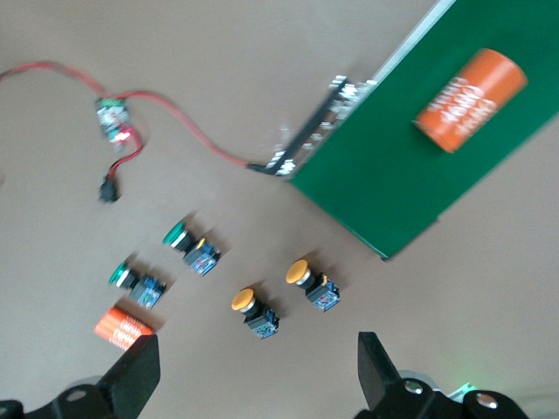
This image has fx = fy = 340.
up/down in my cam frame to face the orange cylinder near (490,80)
Up.
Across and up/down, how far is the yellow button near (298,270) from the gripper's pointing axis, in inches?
It's 1.3in to the right and 1.7in down in the gripper's frame.
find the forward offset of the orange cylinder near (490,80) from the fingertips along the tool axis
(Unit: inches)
Around 5.5in forward.
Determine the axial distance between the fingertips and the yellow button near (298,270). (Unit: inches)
The yellow button near (298,270): 12.0in.
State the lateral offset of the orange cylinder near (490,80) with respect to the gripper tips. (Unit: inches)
About 7.5in to the right, I think.
